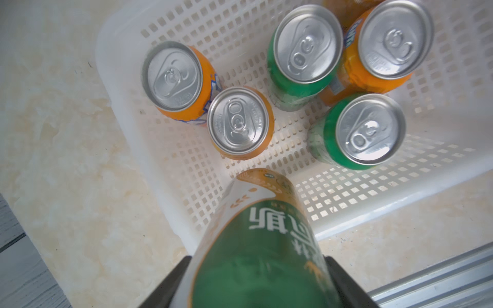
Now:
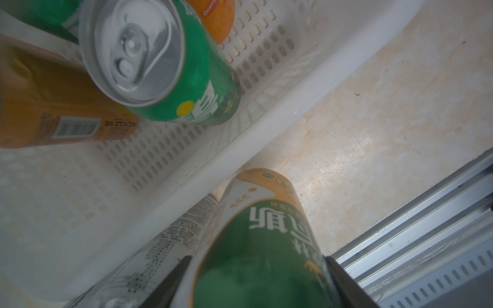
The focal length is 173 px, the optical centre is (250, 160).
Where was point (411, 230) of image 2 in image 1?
[453, 279]
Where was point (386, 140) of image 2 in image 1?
[448, 204]
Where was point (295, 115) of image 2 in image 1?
[441, 188]
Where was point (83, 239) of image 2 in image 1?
hidden
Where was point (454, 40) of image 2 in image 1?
out of view
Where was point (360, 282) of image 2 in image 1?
out of view
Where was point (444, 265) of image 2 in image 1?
out of view
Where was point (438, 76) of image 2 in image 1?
out of view
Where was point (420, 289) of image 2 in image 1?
out of view
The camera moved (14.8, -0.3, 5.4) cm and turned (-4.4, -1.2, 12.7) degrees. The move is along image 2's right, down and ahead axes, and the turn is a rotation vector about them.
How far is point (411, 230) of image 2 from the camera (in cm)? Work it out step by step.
Match in image 1: (453, 279)
Lens distortion: small, but non-square pixels can throw off triangulation
Depth ~ 21.6 cm
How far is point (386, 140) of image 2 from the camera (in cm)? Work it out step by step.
Match in image 1: (448, 204)
Lens distortion: small
Corrected for the turn = (448, 204) rotated by (4.4, 1.2, -12.7) degrees = (459, 146)
Disparity in x = 459 - 386 = 73 px
Pixels from centre = 459 - 250 = 209 px
Depth = (focal length * move right - pixels from centre * move ahead) / disparity = (173 * 14.8 - 209 * 5.4) / 73 = (2560.4 - 1128.6) / 73 = 1431.8 / 73 = 19.6 cm
